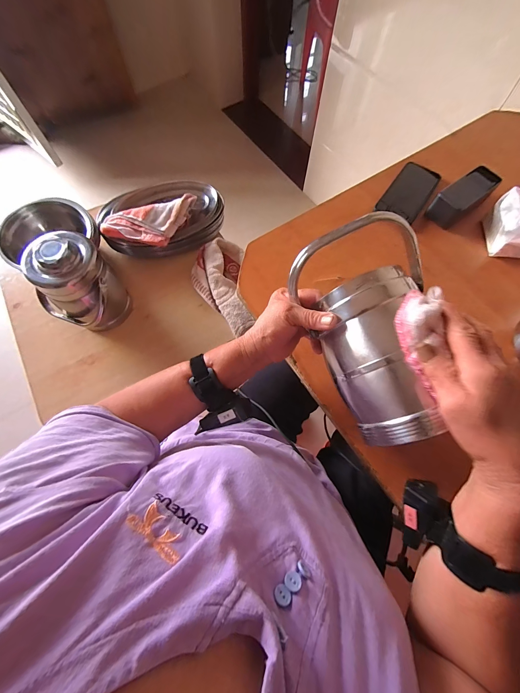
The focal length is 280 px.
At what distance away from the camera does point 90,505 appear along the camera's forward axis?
19.2 cm

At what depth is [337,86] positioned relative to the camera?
101.3 centimetres

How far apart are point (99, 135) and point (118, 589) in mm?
2040

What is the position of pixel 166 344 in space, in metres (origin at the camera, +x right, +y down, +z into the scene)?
(-0.229, -0.005, 0.687)

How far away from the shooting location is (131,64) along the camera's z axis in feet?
4.647

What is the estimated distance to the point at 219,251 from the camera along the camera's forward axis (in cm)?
72.4

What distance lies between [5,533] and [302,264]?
321mm

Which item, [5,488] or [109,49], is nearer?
[5,488]

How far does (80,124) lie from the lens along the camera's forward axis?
1470mm

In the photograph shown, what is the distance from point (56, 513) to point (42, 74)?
6.222 feet

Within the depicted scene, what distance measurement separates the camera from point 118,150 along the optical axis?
1.539m

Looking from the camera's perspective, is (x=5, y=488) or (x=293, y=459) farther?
(x=293, y=459)

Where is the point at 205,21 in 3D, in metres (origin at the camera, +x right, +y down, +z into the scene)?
(-0.256, -1.528, 1.309)

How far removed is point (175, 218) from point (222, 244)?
0.130 m

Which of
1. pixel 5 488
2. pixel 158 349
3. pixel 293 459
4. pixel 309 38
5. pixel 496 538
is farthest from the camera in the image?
pixel 309 38

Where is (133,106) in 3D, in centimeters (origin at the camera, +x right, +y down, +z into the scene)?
(-70.4, -133.6, 154.9)

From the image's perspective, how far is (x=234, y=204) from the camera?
5.495 feet

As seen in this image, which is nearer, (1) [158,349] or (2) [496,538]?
(2) [496,538]

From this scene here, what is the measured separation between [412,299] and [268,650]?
1.006ft

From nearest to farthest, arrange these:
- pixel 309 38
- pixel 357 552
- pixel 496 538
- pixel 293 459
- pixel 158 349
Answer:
pixel 496 538, pixel 357 552, pixel 293 459, pixel 158 349, pixel 309 38

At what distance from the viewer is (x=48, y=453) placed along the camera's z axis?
0.231 m

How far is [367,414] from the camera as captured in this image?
33.5 centimetres

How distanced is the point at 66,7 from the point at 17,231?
1290 mm
